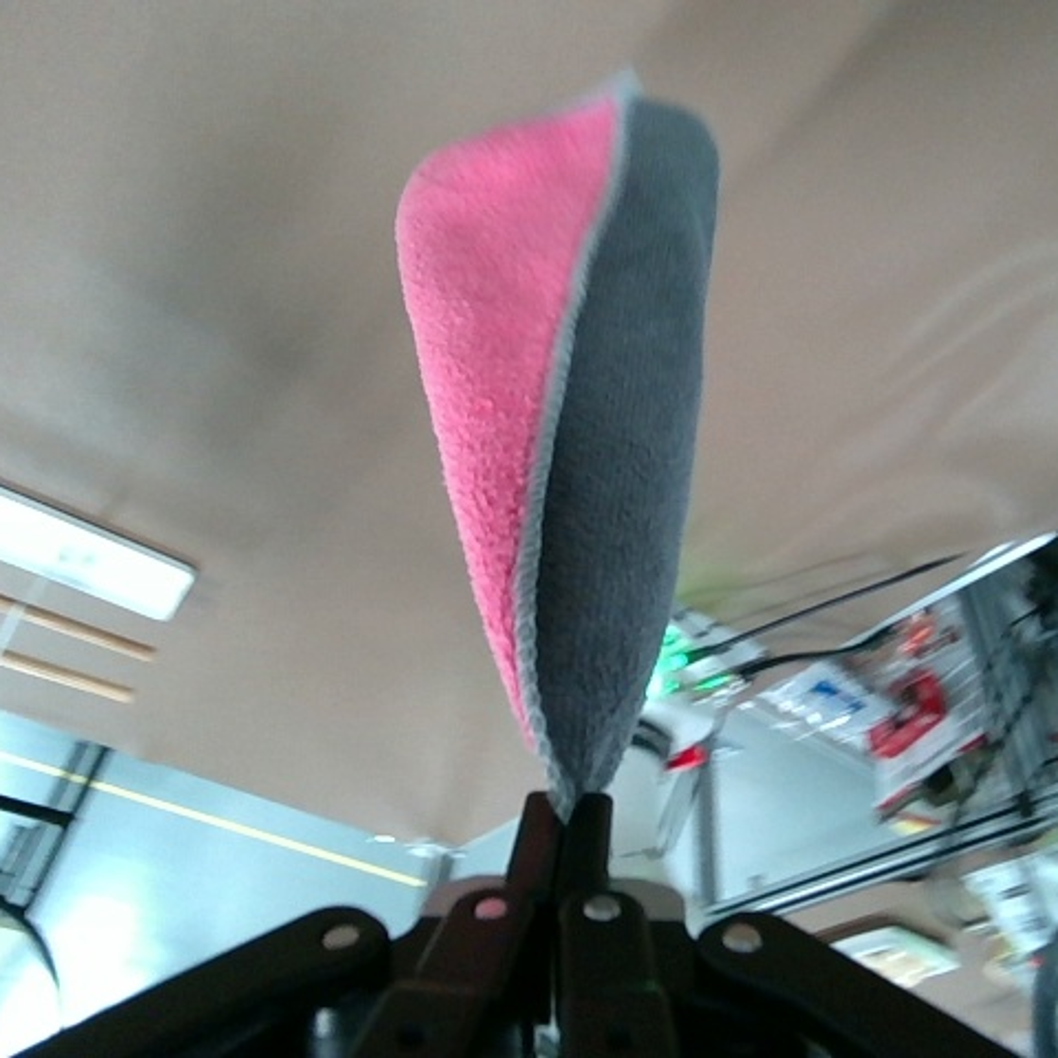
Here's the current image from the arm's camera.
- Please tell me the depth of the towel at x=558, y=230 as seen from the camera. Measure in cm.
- The camera is 18.8 cm from the towel at x=558, y=230.
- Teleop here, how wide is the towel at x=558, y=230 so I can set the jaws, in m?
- It measures about 0.053 m.
